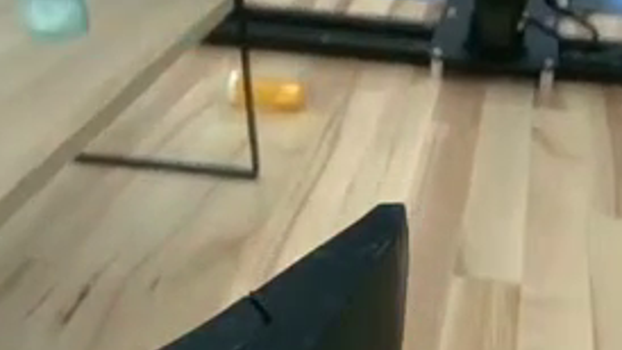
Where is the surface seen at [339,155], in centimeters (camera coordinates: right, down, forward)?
(2.5, -1.6, 59.9)

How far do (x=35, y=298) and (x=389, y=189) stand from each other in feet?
0.773

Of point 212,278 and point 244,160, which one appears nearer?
point 212,278

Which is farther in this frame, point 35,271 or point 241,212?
point 241,212

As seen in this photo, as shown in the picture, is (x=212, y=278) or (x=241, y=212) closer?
(x=212, y=278)

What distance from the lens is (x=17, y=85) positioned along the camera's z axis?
15.30 inches

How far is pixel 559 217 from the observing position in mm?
516

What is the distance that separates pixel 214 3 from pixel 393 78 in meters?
0.268

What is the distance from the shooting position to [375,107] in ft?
2.169

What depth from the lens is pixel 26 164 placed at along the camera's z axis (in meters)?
0.330

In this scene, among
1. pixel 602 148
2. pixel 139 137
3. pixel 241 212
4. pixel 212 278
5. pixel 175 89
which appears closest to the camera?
pixel 212 278

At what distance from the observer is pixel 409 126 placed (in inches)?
24.87

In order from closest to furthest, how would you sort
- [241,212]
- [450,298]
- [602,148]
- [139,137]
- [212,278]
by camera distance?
1. [450,298]
2. [212,278]
3. [241,212]
4. [602,148]
5. [139,137]

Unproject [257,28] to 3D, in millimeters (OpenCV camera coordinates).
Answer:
(-52, -152, 781)

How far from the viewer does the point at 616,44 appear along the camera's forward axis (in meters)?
0.706

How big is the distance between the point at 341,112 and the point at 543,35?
0.762ft

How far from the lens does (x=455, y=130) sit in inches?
24.60

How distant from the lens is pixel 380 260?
0.283 ft

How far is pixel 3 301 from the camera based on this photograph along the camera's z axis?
483mm

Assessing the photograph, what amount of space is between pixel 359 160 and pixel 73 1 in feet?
1.075

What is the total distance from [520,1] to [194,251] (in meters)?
0.377

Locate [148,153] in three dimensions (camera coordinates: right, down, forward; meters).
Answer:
(-0.121, -0.018, 0.613)

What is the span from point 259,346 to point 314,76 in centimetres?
65.9
